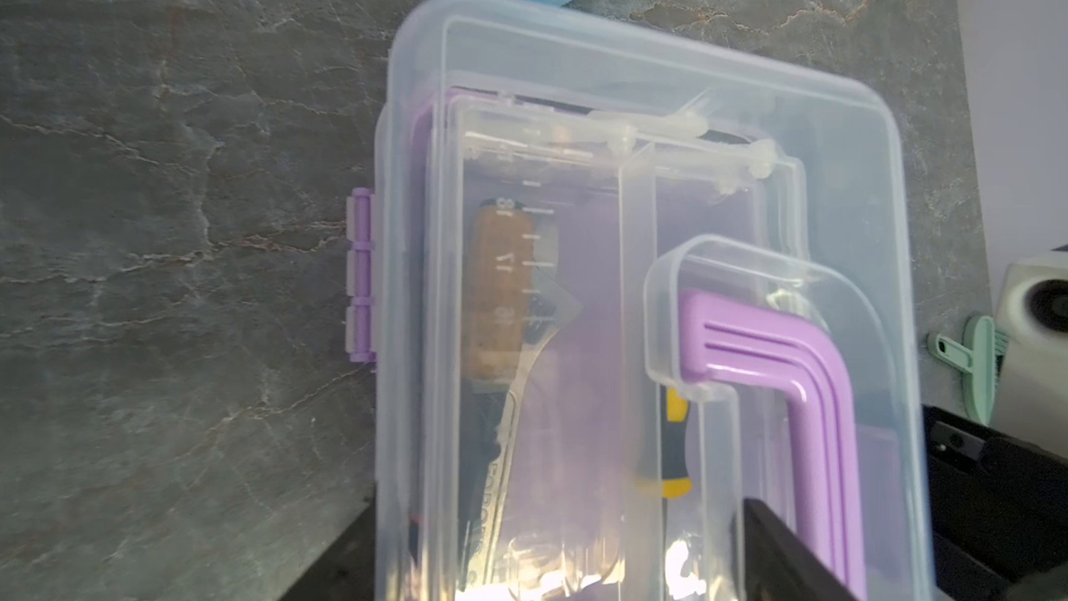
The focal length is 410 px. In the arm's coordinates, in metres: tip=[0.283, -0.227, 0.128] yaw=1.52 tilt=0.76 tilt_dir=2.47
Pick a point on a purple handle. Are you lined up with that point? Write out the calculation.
Purple handle: at (746, 346)
Spot straight below the gripper: (434, 436)
Error right in the image ≈ 0.044 m
Error up in the image ≈ 0.038 m
Image right, in the arm's axes = (cos(yaw), sin(yaw)) = (cos(1.52), sin(1.52)) = (0.051, 0.999)
Image up, in the arm's axes = (-sin(yaw), cos(yaw)) = (-0.999, 0.051)
Move = error right * image right + error up * image up = 0.044 * (0.051, 0.999) + 0.038 * (-0.999, 0.051) = (-0.036, 0.046) m
New position = tip + move = (0.283, -0.227) + (-0.036, 0.046) = (0.247, -0.181) m
Distance to move = sqrt((-0.036)^2 + 0.046^2) = 0.058 m
Lined up (within 0.02 m)? 0.058 >= 0.02, so no
